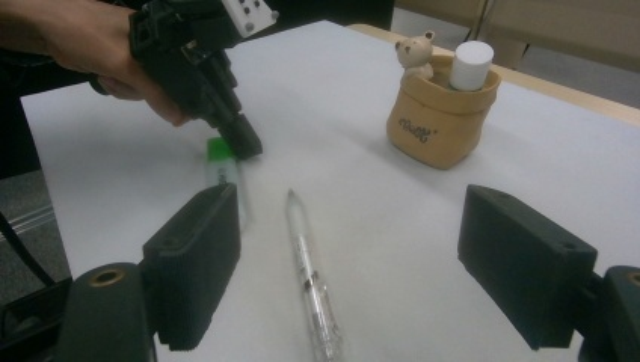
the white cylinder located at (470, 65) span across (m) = 0.024
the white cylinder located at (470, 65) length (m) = 0.034
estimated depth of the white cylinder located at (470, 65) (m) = 0.230
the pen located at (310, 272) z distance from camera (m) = 0.208
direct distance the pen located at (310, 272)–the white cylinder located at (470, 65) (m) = 0.180
